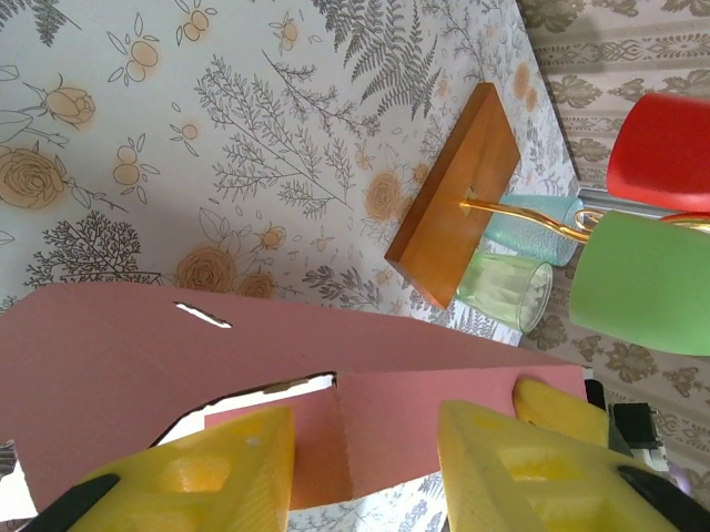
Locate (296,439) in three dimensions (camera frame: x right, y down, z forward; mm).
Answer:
(-13, 37, 92)

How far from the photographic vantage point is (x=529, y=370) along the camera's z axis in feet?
0.571

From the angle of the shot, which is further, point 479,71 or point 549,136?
point 549,136

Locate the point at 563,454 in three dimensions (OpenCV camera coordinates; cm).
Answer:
(3.2, 3.0, 6.8)

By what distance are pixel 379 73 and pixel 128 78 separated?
0.192m

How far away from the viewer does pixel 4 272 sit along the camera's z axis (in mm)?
199

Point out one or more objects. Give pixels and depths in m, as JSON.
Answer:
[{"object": "orange-brown wooden block", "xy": [455, 194], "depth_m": 0.434}, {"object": "green cup", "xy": [638, 283], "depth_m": 0.250}, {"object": "red cup", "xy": [666, 137], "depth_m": 0.300}]

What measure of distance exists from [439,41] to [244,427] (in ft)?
1.291

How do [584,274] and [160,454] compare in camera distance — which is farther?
[584,274]

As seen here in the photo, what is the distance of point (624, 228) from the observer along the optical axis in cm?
26.5

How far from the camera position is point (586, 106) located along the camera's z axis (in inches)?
23.32

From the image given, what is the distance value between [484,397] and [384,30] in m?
0.295

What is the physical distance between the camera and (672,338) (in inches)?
9.89

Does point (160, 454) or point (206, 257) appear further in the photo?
point (206, 257)

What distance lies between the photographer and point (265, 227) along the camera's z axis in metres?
0.299

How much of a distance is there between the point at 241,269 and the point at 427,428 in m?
0.208

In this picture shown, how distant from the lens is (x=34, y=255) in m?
0.205

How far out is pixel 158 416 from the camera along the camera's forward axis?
91 mm
